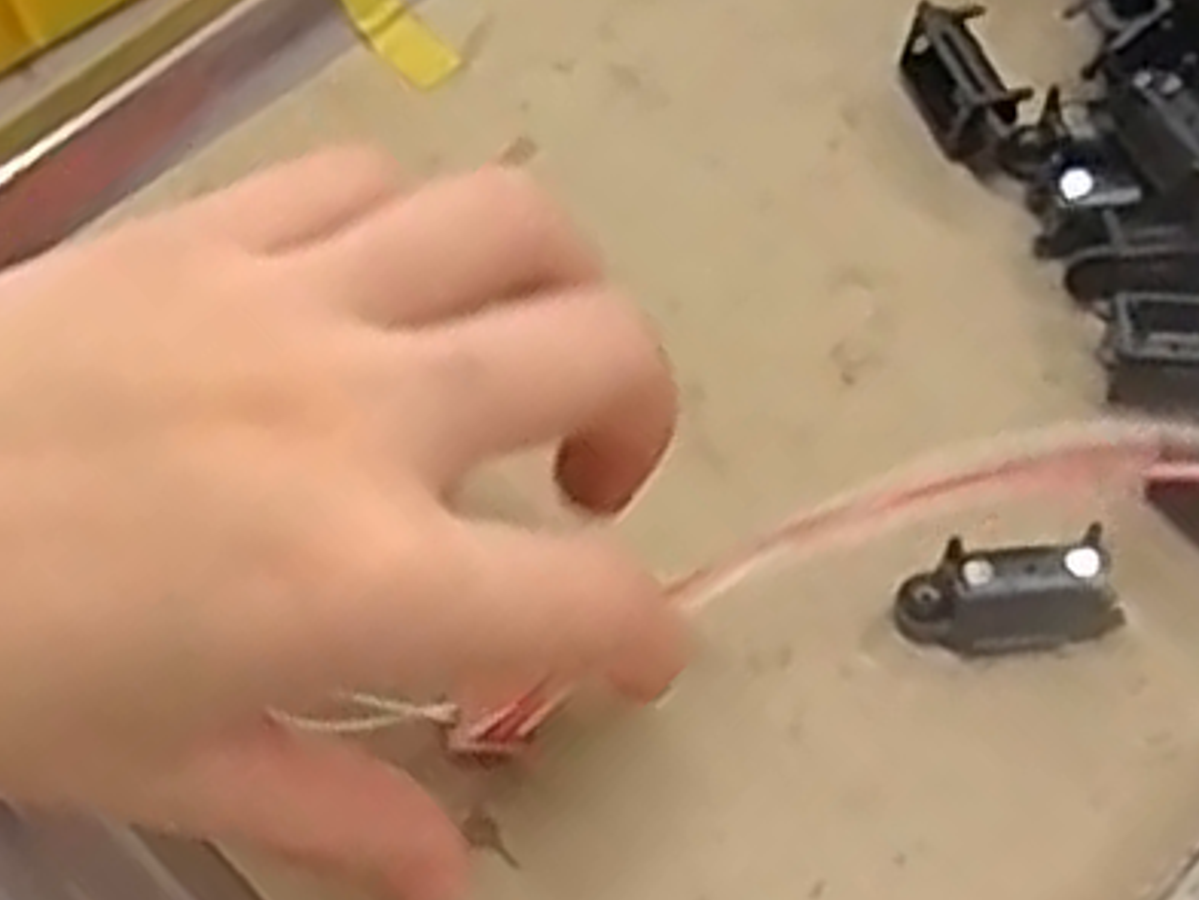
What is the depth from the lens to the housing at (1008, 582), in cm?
32.4
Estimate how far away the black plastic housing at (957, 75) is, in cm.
38.2
